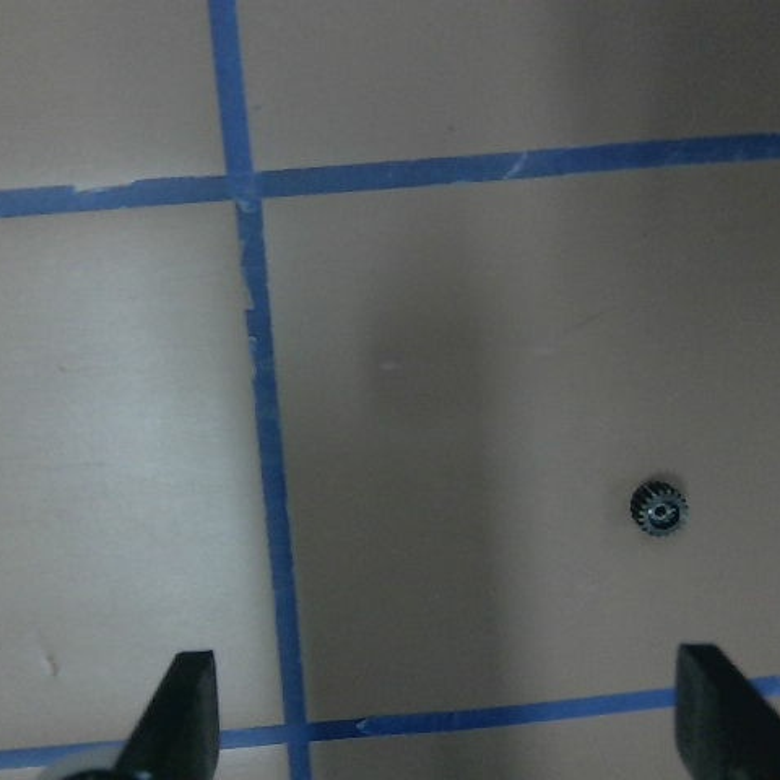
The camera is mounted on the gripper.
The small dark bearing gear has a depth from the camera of 32 centimeters.
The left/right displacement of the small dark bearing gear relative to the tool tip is 10 centimeters right.
